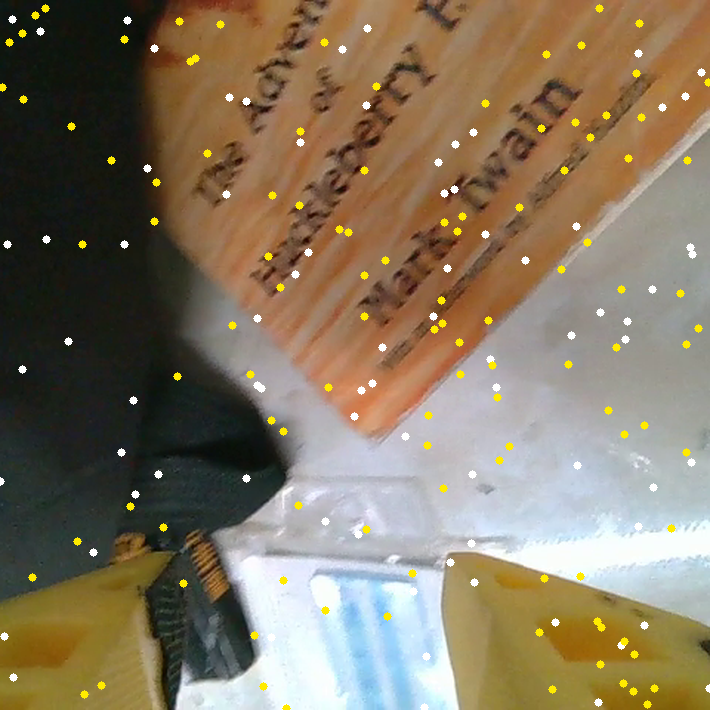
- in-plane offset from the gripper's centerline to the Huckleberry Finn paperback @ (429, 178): right 2 centimetres, up 6 centimetres
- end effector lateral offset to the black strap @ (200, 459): left 3 centimetres
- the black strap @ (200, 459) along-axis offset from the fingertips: 7 centimetres
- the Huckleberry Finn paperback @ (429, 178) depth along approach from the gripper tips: 4 centimetres
